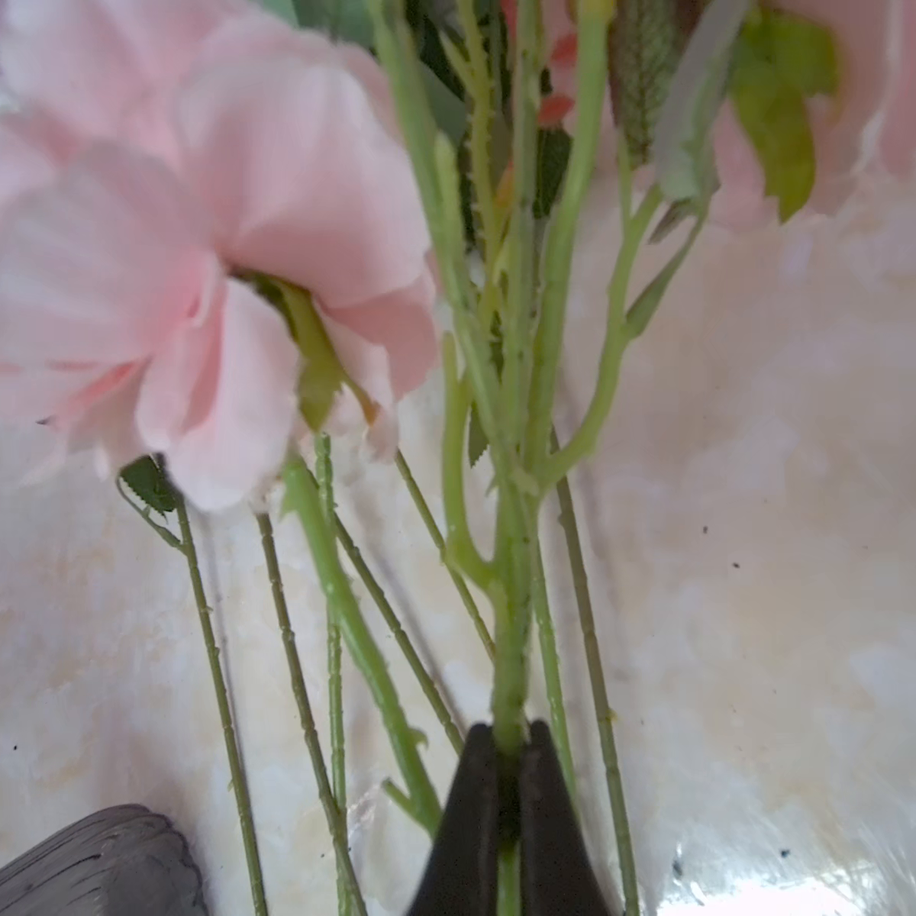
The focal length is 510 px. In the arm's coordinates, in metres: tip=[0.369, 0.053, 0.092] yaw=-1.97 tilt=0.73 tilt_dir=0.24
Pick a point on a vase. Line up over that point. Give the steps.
Vase: at (92, 865)
Where the gripper would land: (611, 652)
Offset right in the image ≈ -0.218 m
Offset up in the image ≈ -0.098 m
Image right, in the arm's axes = (cos(yaw), sin(yaw)) = (cos(-1.97), sin(-1.97)) = (-0.389, -0.921)
Image up, in the arm's axes = (-sin(yaw), cos(yaw)) = (0.921, -0.389)
Move = offset right × image right + offset up × image up = -0.218 × (-0.389, -0.921) + (-0.098) × (0.921, -0.389) = (-0.005, 0.239) m
Goal = tip + move = (0.369, 0.053) + (-0.005, 0.239) = (0.364, 0.292) m
Distance to move = √((-0.005)² + 0.239²) = 0.239 m
Lined up to begin with (within 0.02 m)? 0.239 ≥ 0.02, so no
